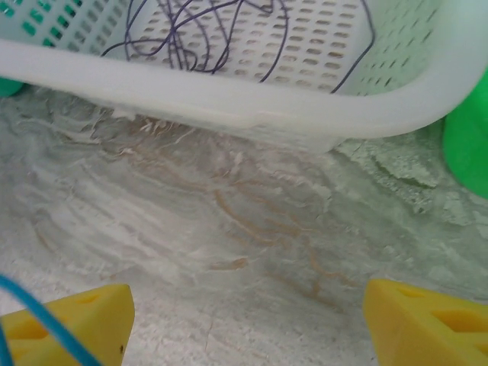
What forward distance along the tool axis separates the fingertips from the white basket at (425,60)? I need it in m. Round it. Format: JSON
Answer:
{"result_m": 0.03}
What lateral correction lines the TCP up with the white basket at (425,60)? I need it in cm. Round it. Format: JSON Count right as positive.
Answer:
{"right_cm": 6}
